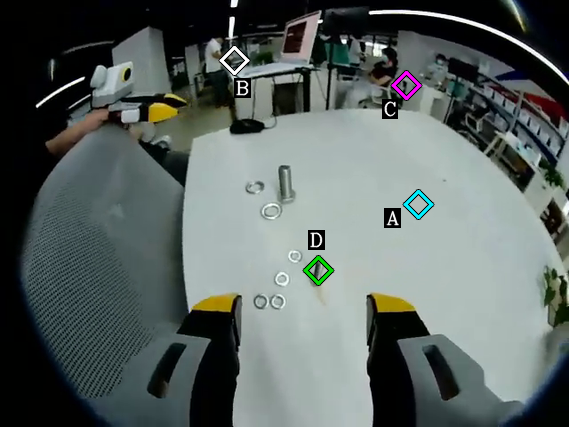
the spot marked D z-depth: 19.8 centimeters
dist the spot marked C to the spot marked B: 359.9 centimeters
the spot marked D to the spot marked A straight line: 25.8 centimeters
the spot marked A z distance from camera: 31.5 centimeters
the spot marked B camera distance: 302.5 centimeters
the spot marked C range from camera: 227.5 centimeters
